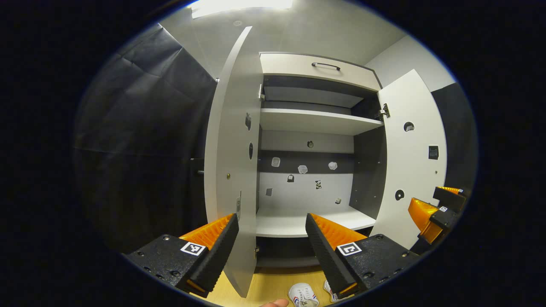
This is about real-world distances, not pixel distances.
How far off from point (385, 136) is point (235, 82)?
20.00 inches

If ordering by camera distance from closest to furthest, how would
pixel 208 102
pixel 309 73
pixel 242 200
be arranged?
pixel 242 200
pixel 309 73
pixel 208 102

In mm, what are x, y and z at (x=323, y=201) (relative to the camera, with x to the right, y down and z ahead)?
(249, 257, 609)

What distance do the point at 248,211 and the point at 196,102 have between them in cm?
79.2

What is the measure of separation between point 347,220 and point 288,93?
2.158 feet

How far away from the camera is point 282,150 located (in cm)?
63.4

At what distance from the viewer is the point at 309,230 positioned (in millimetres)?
120

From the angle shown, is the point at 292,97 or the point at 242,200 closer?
the point at 242,200

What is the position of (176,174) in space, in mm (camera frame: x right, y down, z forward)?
(-501, 111, 573)

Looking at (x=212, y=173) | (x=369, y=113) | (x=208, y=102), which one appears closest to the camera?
(x=212, y=173)

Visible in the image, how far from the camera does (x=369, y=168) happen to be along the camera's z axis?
47.7cm

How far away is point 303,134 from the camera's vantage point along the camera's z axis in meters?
0.632

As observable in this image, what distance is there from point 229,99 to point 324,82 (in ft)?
1.392

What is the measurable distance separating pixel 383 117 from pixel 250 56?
491mm

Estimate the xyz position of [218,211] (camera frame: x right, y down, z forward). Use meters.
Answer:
(-0.060, 0.069, 0.129)

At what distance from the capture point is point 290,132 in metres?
0.636

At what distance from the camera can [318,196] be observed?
0.613 meters

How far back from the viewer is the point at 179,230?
512 millimetres

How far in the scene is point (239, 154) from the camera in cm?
20.7

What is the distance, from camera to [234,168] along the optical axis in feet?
0.612

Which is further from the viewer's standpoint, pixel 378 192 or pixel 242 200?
pixel 378 192

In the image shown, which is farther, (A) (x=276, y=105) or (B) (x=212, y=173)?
(A) (x=276, y=105)

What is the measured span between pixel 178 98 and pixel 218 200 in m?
0.697
